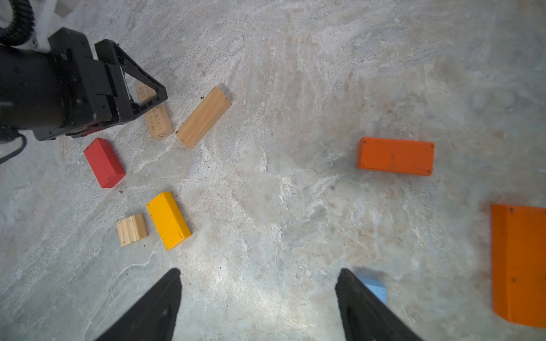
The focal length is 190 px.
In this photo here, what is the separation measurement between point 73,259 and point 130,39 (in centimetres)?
30.8

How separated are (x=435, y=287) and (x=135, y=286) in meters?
0.341

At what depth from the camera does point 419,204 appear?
0.192 m

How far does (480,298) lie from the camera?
0.176 metres

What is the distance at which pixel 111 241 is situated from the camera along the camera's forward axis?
263 millimetres

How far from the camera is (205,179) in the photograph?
9.50 inches

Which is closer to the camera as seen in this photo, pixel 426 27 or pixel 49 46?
pixel 49 46

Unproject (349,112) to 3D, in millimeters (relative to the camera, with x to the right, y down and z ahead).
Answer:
(99, -60, 212)

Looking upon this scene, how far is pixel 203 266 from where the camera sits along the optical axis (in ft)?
0.765

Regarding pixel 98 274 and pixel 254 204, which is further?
pixel 98 274

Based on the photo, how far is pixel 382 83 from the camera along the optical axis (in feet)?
0.680

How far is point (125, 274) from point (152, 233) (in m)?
0.064

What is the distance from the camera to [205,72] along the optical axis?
0.827 feet

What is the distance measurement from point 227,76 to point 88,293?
33.5cm

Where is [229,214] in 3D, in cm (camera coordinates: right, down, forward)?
(-3.8, 4.9, 23.2)

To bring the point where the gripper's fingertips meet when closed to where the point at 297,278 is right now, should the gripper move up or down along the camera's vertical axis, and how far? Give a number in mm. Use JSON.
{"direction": "down", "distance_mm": 60}

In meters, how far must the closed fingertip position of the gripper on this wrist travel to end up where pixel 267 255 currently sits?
0.130

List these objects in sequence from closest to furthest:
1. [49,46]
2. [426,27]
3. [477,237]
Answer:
1. [49,46]
2. [477,237]
3. [426,27]

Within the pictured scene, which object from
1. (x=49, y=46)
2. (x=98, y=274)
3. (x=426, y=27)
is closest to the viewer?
(x=49, y=46)

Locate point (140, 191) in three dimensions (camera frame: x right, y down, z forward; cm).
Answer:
(-16.3, 2.7, 26.0)

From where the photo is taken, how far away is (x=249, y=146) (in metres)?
0.233

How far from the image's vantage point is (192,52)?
258mm

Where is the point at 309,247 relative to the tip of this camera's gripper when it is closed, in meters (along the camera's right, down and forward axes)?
(0.053, 0.029, 0.115)

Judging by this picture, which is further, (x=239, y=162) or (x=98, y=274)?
(x=98, y=274)

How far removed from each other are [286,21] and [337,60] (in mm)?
79

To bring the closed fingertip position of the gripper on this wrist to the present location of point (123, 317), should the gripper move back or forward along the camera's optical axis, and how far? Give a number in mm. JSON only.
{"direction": "back", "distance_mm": 30}

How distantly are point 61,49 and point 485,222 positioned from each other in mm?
393
